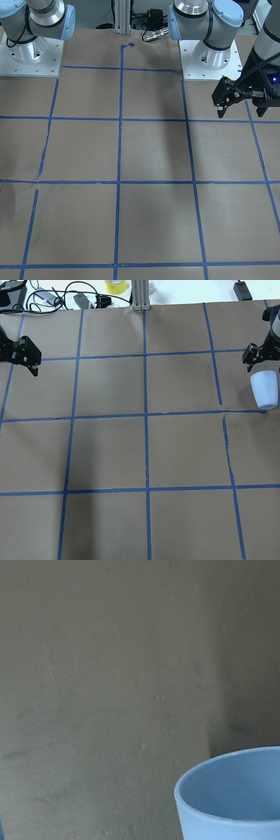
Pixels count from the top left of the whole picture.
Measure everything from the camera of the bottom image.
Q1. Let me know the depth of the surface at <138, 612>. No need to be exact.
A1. Depth: 227 millimetres.

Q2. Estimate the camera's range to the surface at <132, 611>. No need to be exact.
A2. Approximately 227 millimetres.

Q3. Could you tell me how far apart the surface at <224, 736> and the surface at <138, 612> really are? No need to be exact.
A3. The distance is about 73 millimetres.

